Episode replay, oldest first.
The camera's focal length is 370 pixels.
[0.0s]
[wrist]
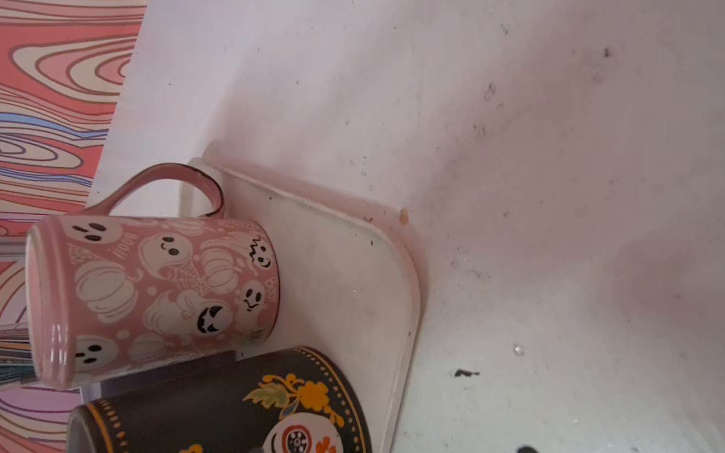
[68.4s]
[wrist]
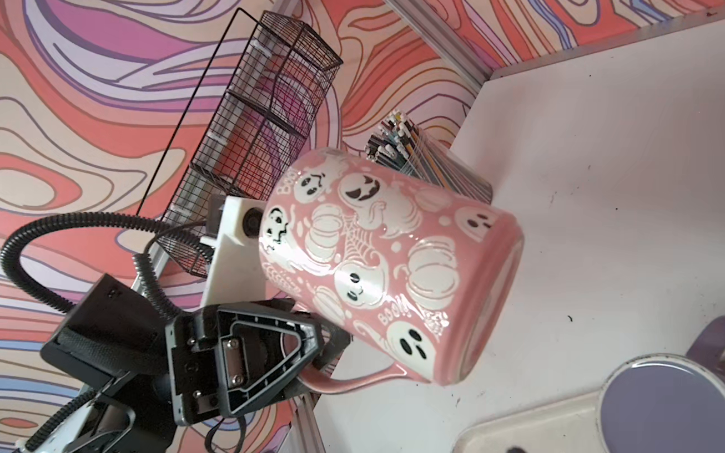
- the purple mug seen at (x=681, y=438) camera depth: 18.1 cm
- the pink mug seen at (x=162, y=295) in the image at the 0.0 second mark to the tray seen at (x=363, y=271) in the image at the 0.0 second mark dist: 10.6 cm
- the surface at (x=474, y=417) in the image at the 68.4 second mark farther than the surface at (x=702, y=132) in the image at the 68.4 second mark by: 6.7 cm
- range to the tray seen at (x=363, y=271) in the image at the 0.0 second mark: 19.7 cm
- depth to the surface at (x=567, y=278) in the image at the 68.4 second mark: 38.3 cm
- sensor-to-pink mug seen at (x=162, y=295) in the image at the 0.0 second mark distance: 20.1 cm
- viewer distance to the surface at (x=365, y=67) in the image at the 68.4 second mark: 73.0 cm
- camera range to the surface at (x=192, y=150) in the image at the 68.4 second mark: 65.4 cm
